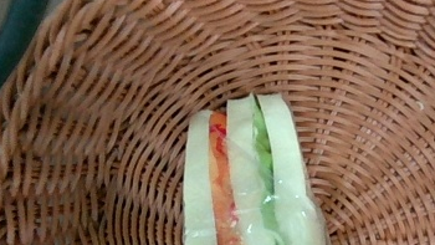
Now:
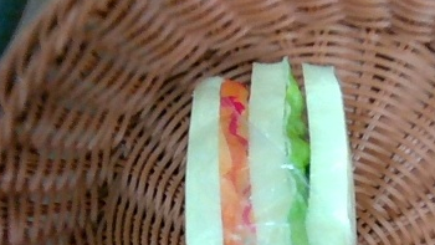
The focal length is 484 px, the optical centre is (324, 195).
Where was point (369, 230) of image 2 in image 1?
[341, 206]
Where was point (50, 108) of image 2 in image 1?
[48, 119]
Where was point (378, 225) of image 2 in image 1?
[348, 201]
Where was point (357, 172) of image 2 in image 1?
[325, 155]
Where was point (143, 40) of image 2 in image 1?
[125, 52]
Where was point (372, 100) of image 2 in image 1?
[333, 88]
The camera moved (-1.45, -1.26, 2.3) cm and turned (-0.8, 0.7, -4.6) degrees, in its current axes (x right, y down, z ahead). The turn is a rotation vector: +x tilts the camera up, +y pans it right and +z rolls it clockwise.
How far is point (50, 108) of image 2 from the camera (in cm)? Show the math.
Same point in image 1: (48, 119)
Lens distortion: small
Corrected for the turn = (48, 119) rotated by (0.8, -0.7, 4.6) degrees = (47, 89)
Shift in y = 89 - 108 = -19 px
Pixels from centre = 89 - 195 = -106 px
Depth = (focal length * move down - pixels from centre * move ahead) / shift = (484 * (-1.26) - (-106) * 2.3) / (-19) = (-609.84 - (-243.8)) / (-19) = -366.04 / (-19) = 19.3 cm
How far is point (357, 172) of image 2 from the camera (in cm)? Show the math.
Same point in image 1: (325, 155)
Lens distortion: small
Corrected for the turn = (325, 155) rotated by (0.8, -0.7, 4.6) degrees = (323, 148)
Shift in x = 323 - 357 = -34 px
Pixels from centre = 323 - 324 = -1 px
Depth = (focal length * move right - pixels from centre * move ahead) / shift = (484 * (-1.45) - (-1) * 2.3) / (-34) = (-701.8 - (-2.3)) / (-34) = -699.5 / (-34) = 20.6 cm
